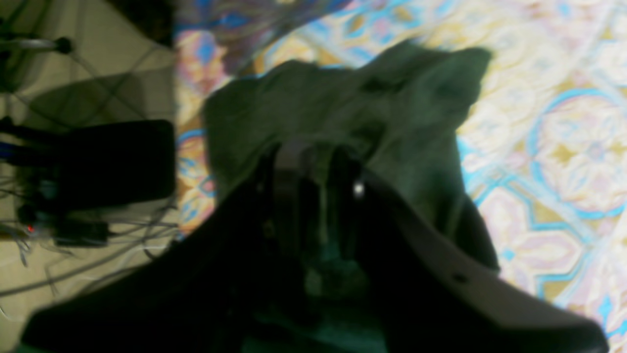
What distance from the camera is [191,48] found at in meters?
0.19

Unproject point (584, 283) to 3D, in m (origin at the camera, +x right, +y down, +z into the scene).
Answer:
(0.161, 0.063, 0.157)

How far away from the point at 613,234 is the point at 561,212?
0.03m

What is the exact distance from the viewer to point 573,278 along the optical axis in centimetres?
15.7

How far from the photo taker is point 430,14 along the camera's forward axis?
170 mm

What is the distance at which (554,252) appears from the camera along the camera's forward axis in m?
0.16

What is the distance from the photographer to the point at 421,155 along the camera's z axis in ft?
0.51

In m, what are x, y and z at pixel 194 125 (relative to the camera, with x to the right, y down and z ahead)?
(-0.081, -0.035, 0.184)

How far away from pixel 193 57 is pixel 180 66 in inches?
0.45

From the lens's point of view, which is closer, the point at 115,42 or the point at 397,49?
the point at 397,49

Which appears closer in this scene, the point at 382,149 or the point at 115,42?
the point at 382,149

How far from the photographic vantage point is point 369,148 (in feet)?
0.52

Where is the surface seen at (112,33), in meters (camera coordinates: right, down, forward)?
(-0.671, -0.479, 0.889)

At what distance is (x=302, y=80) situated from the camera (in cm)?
17.3

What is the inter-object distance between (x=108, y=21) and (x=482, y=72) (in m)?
1.17

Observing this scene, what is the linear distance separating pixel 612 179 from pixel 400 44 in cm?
15.0

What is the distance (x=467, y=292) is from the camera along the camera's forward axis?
0.166ft

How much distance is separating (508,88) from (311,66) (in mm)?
124

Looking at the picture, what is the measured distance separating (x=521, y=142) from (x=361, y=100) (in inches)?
3.98

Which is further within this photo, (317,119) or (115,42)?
(115,42)

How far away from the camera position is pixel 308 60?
179mm
